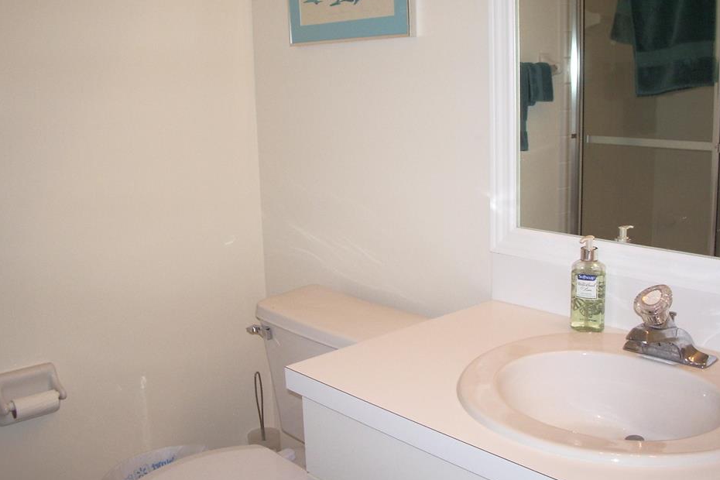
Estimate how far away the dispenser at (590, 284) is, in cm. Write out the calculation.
Opposite edges: (589, 236), (587, 331)
Actual size ≈ 18.7 cm
Size in pixels = sqrt((589 - 587)^2 + (331 - 236)^2) = 95 px
Focal length ≈ 800 px
Distance = focal length * actual size / size in pixels = 800 * 18.7 / 95 = 157.5 cm
